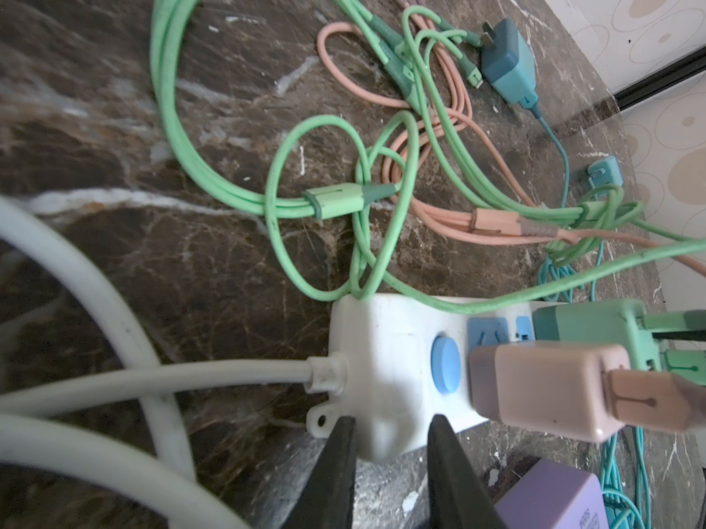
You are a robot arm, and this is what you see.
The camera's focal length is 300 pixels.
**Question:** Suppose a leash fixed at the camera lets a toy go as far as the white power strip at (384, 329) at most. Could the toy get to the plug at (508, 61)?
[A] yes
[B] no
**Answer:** B

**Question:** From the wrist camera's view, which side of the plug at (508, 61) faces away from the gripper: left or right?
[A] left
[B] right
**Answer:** B

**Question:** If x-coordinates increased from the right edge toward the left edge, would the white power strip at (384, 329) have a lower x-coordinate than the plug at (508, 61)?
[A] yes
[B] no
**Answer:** B

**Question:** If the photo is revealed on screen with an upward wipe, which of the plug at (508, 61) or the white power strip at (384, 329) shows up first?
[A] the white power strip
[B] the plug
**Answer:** A

